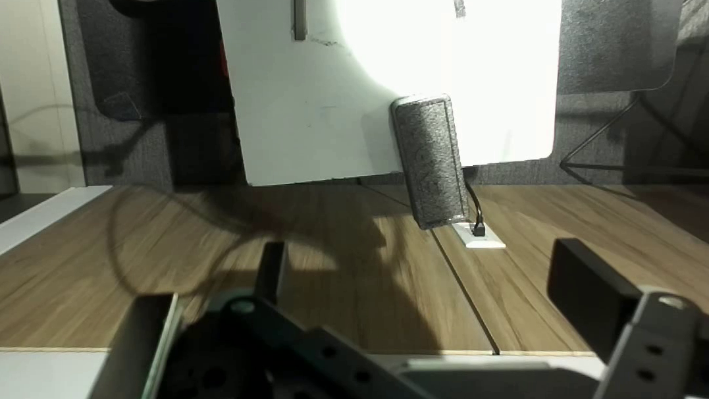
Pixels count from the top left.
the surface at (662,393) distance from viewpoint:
8.3 cm
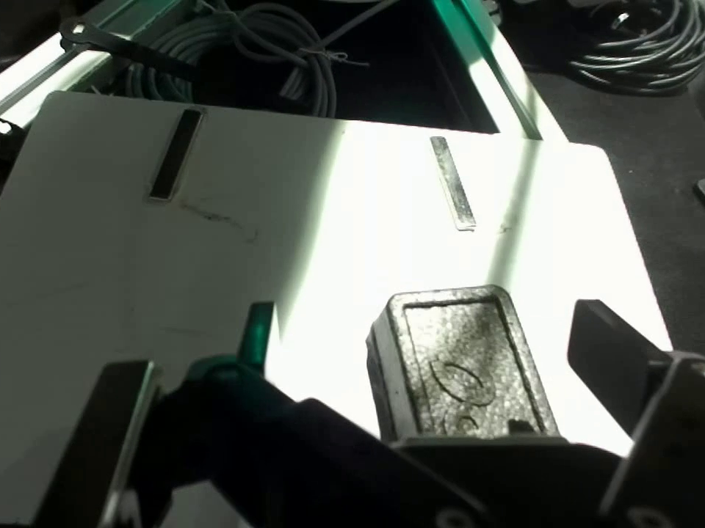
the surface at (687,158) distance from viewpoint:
41.6 cm
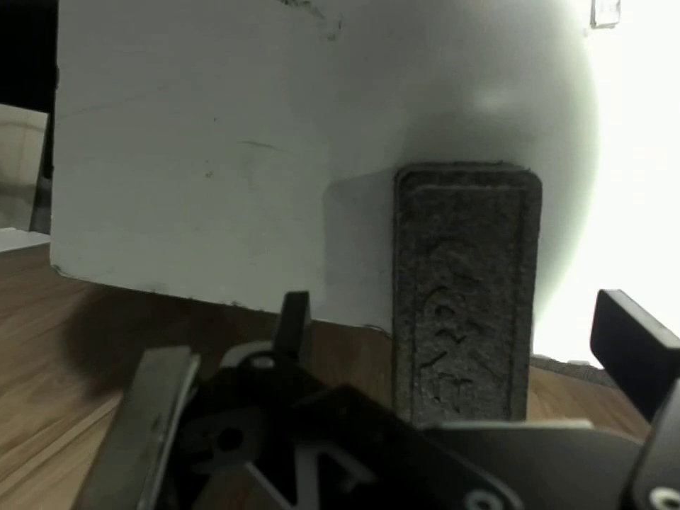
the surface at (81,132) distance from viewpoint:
23.1 cm
